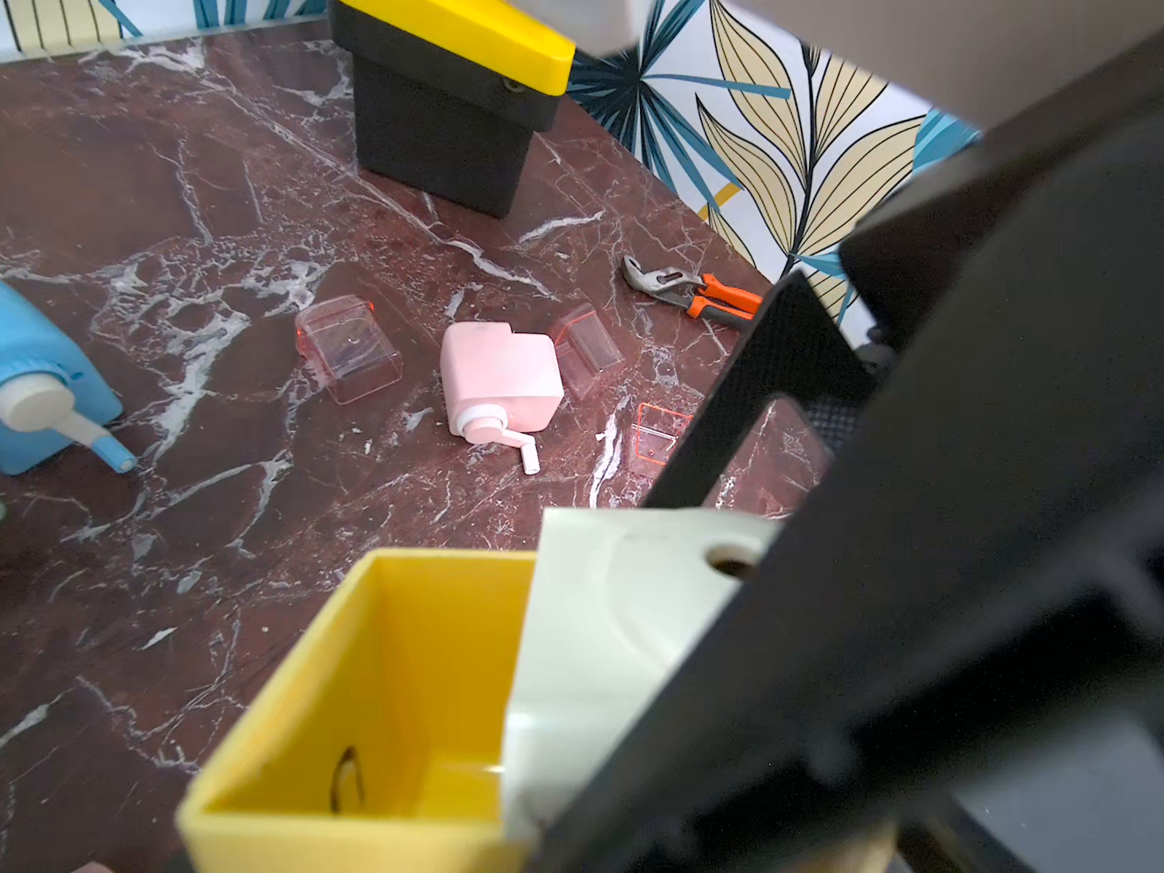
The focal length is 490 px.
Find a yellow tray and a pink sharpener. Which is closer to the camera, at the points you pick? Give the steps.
Yellow tray: at (352, 774), depth: about 7.3 cm
Pink sharpener: at (503, 386), depth: about 33.7 cm
Comparison: 7.3 < 33.7
Closer to the camera: yellow tray
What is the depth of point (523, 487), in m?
0.370
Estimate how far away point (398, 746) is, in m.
0.086
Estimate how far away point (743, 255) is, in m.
0.626
